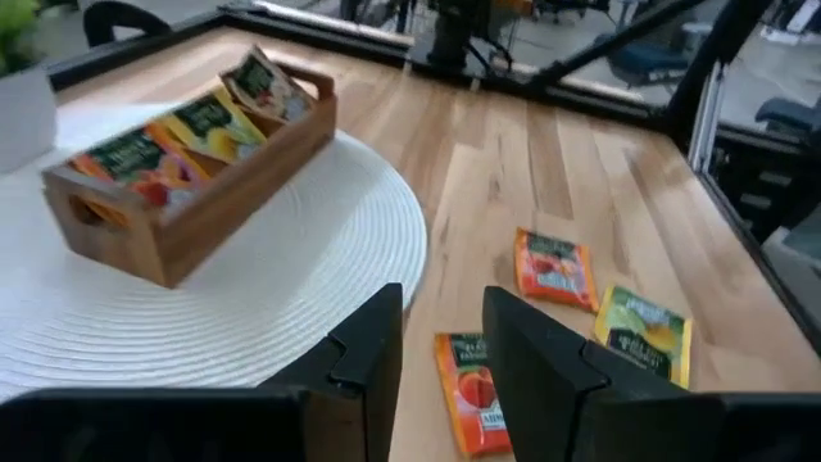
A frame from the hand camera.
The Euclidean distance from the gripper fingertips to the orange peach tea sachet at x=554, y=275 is twenty-five centimetres.
